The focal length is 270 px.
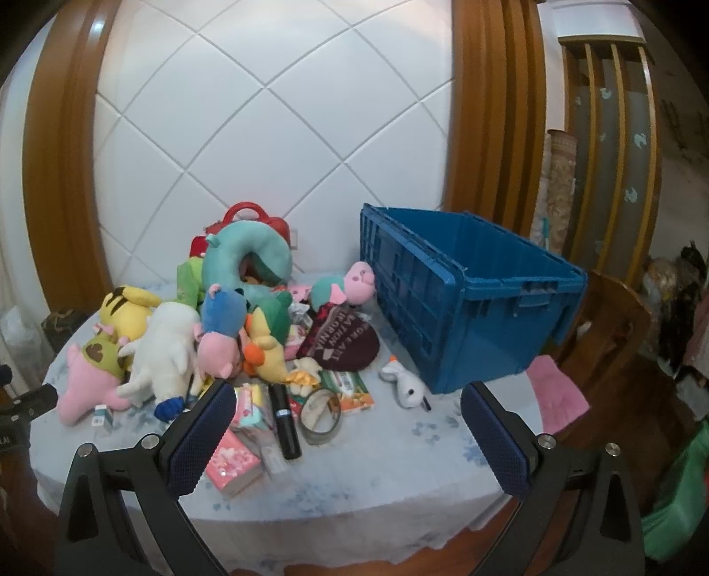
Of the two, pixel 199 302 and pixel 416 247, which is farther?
pixel 199 302

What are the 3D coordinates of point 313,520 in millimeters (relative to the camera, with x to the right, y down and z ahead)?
(-55, 334, 319)

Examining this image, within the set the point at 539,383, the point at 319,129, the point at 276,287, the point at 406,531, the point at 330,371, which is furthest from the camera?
the point at 539,383

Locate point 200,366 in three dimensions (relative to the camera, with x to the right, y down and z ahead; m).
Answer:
(-0.292, 0.125, 0.468)

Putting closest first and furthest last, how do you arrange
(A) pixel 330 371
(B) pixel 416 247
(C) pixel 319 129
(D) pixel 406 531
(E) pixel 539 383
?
(D) pixel 406 531 < (B) pixel 416 247 < (A) pixel 330 371 < (C) pixel 319 129 < (E) pixel 539 383

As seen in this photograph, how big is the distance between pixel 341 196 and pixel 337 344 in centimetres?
62.5

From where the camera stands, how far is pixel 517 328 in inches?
18.92

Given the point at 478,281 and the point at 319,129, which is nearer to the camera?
the point at 478,281

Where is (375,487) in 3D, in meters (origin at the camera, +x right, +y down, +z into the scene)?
(0.042, 0.302, 0.372)

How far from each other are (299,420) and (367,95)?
1058 mm

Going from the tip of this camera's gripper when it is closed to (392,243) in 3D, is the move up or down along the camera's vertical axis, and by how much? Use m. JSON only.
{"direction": "up", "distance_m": 0.167}

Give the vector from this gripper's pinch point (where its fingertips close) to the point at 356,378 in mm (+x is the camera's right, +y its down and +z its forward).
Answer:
(14, 126, 441)

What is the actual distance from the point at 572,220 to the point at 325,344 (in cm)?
147.0

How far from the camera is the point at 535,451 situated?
0.060 metres

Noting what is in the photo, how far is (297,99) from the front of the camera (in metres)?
0.767

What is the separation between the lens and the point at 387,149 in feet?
3.063

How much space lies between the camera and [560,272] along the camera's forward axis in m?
0.523

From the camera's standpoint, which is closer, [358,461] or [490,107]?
[358,461]

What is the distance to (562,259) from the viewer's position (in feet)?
1.691

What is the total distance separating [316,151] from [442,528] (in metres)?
1.127

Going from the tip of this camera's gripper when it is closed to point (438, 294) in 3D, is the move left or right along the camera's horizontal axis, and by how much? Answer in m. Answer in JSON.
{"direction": "right", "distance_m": 0.143}

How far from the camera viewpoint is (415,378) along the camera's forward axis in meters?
0.526

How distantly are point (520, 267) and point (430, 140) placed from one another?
64.9 cm

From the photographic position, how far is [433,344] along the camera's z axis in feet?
1.503

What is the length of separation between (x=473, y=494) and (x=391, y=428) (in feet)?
0.681

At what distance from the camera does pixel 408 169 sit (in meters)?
0.990

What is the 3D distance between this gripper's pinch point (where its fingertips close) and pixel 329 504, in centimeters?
35.2
